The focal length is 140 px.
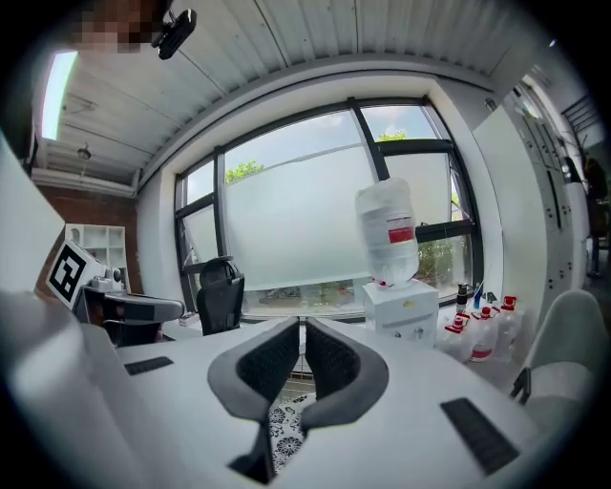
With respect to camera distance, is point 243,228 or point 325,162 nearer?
point 325,162

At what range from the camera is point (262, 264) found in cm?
142.2

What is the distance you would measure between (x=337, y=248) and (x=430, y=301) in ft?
2.741

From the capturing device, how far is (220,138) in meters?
1.332

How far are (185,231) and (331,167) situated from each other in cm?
207.9

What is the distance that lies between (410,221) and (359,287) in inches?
34.05

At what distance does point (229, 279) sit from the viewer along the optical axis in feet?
2.544

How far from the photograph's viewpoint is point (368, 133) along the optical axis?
3.411 feet

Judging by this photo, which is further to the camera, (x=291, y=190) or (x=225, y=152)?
(x=225, y=152)

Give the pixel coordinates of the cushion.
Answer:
(283,426)

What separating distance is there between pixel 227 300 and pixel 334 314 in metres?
0.938

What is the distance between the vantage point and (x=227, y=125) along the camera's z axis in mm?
1188

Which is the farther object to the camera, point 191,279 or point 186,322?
point 191,279

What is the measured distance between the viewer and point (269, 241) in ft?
4.558

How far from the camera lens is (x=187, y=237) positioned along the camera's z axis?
5.678 ft

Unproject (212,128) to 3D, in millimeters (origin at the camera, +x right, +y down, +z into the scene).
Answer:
(-995, -1309, 1166)

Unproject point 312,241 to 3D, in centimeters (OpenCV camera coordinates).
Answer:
(9.1, -5.1, 128.9)

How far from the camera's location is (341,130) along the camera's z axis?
3.860ft
